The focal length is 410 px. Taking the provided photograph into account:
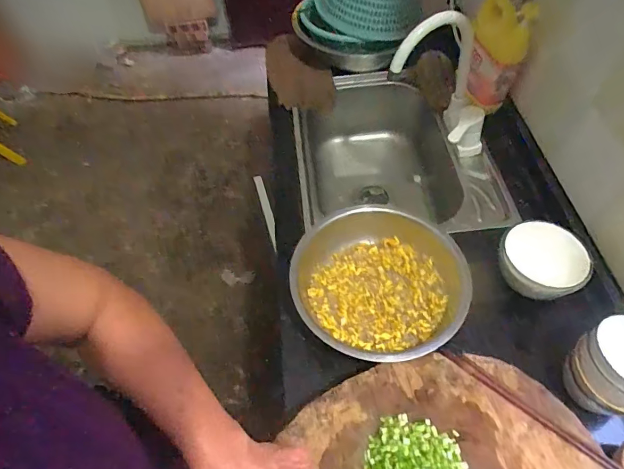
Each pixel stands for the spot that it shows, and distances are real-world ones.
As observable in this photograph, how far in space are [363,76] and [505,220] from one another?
0.501 meters

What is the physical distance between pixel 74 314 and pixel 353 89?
2.975 ft

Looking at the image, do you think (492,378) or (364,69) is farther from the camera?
(364,69)

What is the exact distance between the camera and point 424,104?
3.506 ft

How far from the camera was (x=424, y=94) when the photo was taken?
1041mm

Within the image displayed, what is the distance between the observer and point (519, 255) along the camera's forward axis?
0.698 metres

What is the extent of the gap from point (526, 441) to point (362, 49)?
0.823m

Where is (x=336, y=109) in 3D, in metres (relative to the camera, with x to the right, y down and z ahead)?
(0.066, -0.340, 1.130)

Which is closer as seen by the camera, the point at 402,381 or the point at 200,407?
the point at 200,407

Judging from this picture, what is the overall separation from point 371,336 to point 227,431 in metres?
0.327

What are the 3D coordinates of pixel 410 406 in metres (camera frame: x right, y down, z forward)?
(0.130, 0.227, 0.549)

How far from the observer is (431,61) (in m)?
0.956

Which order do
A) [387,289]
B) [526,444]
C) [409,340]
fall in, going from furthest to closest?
[387,289]
[409,340]
[526,444]

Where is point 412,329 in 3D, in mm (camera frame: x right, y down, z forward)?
(158, 149, 652)

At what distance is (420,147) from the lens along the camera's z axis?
1208mm

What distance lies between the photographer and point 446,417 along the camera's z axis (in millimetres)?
540

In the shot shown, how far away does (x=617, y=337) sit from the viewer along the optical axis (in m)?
0.539

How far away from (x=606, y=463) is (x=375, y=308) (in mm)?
349

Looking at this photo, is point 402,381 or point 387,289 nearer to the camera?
point 402,381

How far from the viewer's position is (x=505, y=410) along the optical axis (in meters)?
0.541

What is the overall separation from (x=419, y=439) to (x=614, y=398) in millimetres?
269

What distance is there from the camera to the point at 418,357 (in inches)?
22.67

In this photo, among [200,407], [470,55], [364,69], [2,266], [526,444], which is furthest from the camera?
[364,69]
